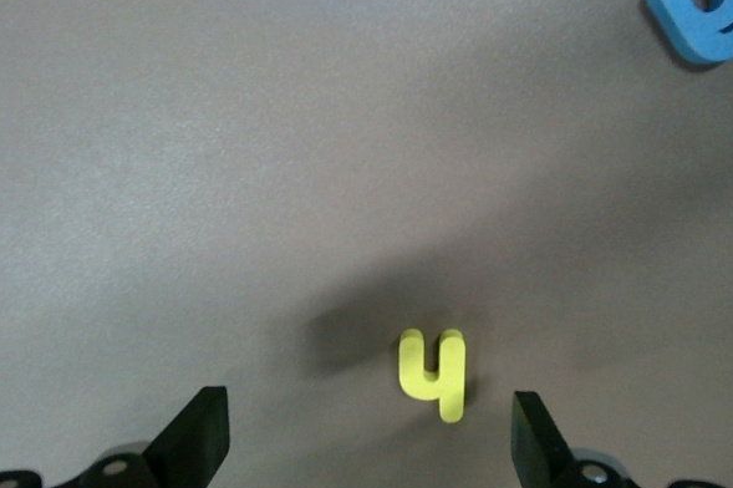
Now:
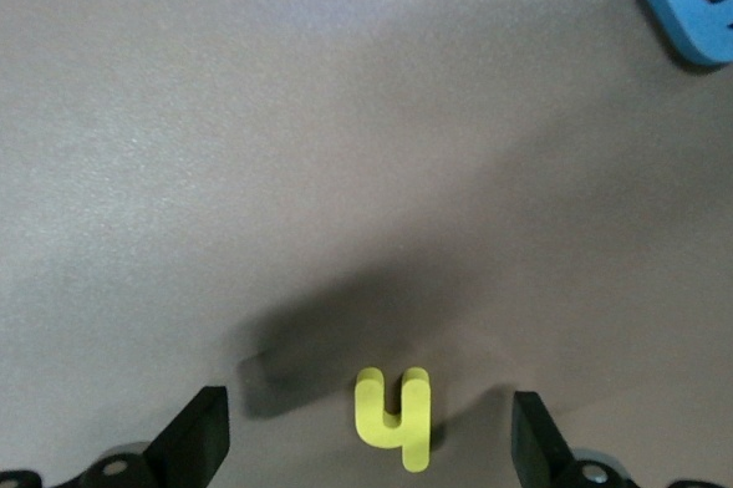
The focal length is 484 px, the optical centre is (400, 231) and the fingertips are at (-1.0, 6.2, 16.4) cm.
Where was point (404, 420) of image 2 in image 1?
[442, 375]
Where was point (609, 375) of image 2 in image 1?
[624, 338]
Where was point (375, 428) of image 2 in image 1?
[416, 382]
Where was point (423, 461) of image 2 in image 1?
[458, 412]
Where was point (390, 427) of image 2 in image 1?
[429, 381]
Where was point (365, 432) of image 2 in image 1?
[407, 385]
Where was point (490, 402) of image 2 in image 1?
[518, 362]
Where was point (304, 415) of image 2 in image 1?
[352, 371]
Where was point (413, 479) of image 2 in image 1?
[449, 430]
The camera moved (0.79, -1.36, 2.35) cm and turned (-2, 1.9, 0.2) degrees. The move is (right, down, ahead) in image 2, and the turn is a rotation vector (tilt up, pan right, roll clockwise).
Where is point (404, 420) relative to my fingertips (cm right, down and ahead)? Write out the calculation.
In image 1: (442, 375)
Lens distortion: small
Without the rotation = (442, 375) rotated by (2, -1.9, -0.2) degrees = (426, 356)
Disparity in y = 356 - 420 = -64 px
Pixels from centre = 356 - 231 = 125 px
Depth = (focal length * move down - pixels from centre * move ahead) / disparity = (484 * (-1.36) - 125 * 2.35) / (-64) = (-658.24 - 293.75) / (-64) = -951.99 / (-64) = 14.9 cm
Right of the camera = (x - centre x) * depth / focal length = (404 - 400) * 14.9 / 484 = 0.1 cm
Down from the camera = (y - centre y) * depth / focal length = (420 - 231) * 14.9 / 484 = 5.8 cm
Offset = (right, down, depth) - fingertips = (0.1, 5.8, 14.9) - (-1.0, 6.2, 16.4) = (1.1, -0.4, -1.5) cm
Between the fingers? yes
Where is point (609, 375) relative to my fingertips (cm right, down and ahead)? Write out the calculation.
In image 1: (624, 338)
Lens distortion: small
Without the rotation = (624, 338) rotated by (2, -1.9, -0.2) degrees = (604, 318)
Disparity in y = 318 - 375 = -57 px
Pixels from centre = 318 - 231 = 87 px
Depth = (focal length * move down - pixels from centre * move ahead) / disparity = (484 * (-1.36) - 87 * 2.35) / (-57) = (-658.24 - 204.45) / (-57) = -862.69 / (-57) = 15.1 cm
Right of the camera = (x - centre x) * depth / focal length = (609 - 400) * 15.1 / 484 = 6.5 cm
Down from the camera = (y - centre y) * depth / focal length = (375 - 231) * 15.1 / 484 = 4.5 cm
Offset = (right, down, depth) - fingertips = (6.5, 4.5, 15.1) - (-1.0, 6.2, 16.4) = (7.5, -1.7, -1.3) cm
Between the fingers? no
